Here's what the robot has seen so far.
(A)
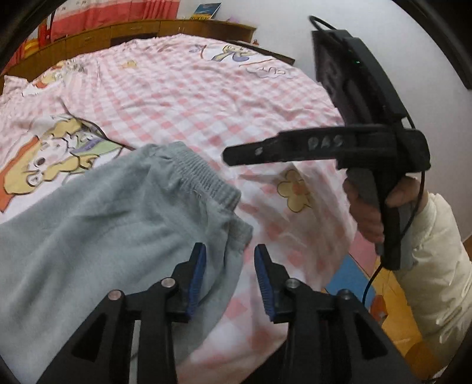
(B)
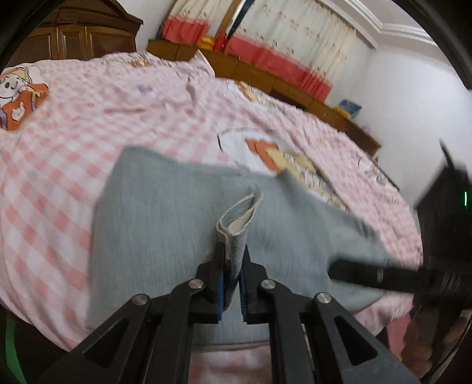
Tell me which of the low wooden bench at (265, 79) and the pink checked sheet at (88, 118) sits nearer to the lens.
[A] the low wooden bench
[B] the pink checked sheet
B
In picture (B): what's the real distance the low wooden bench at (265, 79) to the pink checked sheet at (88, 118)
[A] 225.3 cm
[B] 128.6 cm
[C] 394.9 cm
A
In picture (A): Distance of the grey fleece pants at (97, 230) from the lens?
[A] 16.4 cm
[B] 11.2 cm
B
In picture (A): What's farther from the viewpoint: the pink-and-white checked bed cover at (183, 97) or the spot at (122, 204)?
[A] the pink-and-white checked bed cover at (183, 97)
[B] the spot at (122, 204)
A
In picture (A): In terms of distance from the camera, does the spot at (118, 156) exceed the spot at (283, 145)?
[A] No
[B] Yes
B
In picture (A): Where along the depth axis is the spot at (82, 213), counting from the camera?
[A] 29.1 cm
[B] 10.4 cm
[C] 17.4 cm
B
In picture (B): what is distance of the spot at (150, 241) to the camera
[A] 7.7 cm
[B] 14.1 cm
B
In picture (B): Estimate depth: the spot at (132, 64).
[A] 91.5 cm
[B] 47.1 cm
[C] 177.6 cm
B
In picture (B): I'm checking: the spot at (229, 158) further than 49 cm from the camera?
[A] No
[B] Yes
A
